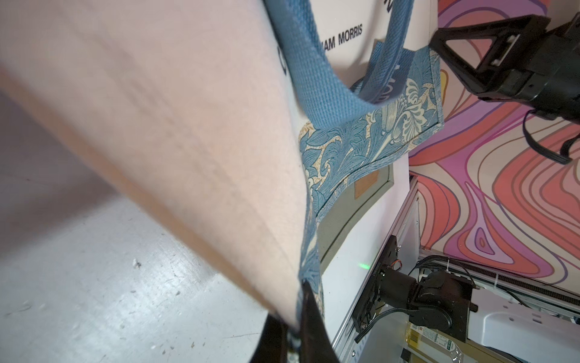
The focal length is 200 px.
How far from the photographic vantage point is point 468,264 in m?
0.612

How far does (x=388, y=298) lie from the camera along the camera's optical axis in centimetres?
38.2

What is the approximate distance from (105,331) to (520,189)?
69.8cm

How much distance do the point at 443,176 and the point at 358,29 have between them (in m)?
0.539

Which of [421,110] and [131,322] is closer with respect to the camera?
[131,322]

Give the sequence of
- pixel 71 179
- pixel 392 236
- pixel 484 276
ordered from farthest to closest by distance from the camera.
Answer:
pixel 484 276 > pixel 392 236 > pixel 71 179

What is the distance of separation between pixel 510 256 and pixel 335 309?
55.5 cm

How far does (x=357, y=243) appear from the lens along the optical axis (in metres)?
0.342

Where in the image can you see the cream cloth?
(188, 125)

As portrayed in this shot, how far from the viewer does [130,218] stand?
118 mm

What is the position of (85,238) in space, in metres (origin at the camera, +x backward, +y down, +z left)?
(-0.105, 0.029, 0.107)

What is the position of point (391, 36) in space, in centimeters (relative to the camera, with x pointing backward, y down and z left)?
(-16.6, -10.9, -8.3)

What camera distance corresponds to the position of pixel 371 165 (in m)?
0.219

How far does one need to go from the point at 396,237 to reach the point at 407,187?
5.16 inches

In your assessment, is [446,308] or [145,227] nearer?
[145,227]

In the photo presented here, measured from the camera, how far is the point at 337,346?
0.330 metres

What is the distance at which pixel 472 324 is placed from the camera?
30.0 centimetres

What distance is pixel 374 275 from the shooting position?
0.399 metres
